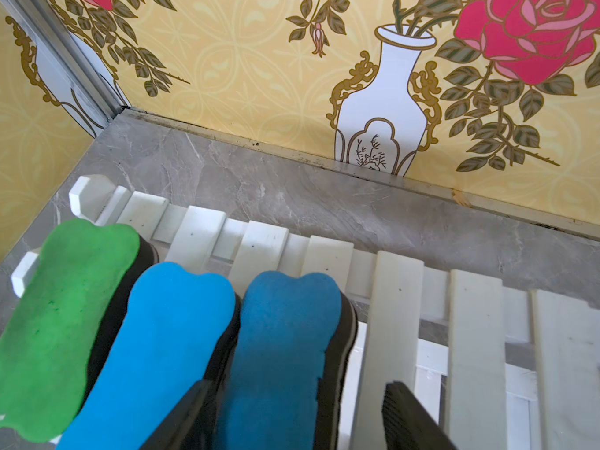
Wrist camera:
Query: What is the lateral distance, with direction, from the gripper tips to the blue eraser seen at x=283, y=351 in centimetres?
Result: Maybe 0.4 centimetres left.
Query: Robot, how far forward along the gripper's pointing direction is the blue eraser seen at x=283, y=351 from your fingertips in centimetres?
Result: 0.7 centimetres from the fingertips.
